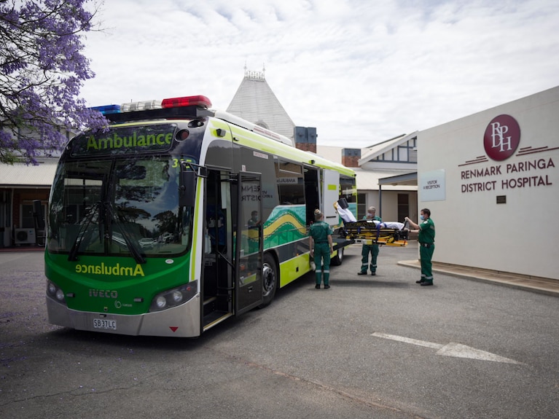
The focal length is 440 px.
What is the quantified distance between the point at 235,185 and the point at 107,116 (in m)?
2.24

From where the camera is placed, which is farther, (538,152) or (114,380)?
(538,152)

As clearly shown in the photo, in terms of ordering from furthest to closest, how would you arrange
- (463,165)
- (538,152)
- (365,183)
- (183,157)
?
(365,183) > (463,165) > (538,152) > (183,157)

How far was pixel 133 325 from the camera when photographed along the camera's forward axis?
18.2ft

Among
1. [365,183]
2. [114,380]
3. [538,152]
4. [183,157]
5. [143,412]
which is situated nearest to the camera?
[143,412]

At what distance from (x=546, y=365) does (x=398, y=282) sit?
222 inches

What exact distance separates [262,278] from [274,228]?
1114 millimetres

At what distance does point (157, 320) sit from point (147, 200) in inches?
60.0

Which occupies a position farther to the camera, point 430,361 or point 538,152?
point 538,152

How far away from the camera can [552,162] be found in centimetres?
984

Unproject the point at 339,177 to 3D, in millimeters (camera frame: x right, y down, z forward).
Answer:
(1818, -964, 13131)

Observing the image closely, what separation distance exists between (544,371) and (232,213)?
4419mm

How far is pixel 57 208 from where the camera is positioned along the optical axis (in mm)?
6036

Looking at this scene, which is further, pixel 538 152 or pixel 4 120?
pixel 538 152

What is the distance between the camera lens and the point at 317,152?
33.2m

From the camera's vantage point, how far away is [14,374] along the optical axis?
486 cm

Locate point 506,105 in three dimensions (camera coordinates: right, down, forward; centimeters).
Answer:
(580, -267, 1108)

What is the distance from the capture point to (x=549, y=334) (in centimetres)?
623

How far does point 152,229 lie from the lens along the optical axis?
556 cm

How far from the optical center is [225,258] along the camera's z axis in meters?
6.49

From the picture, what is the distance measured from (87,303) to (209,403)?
257 cm

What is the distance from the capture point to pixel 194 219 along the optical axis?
5.57 metres

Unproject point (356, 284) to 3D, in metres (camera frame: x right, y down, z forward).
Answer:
(1.81, 1.77, 10.32)
